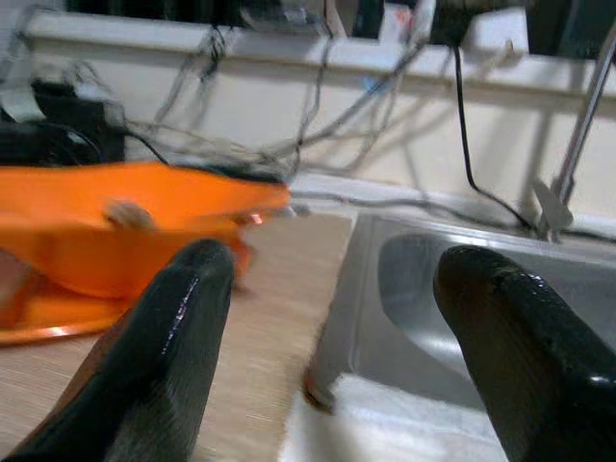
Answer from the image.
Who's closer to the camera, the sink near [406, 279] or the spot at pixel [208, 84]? The sink near [406, 279]
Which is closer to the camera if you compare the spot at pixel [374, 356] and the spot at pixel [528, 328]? The spot at pixel [528, 328]
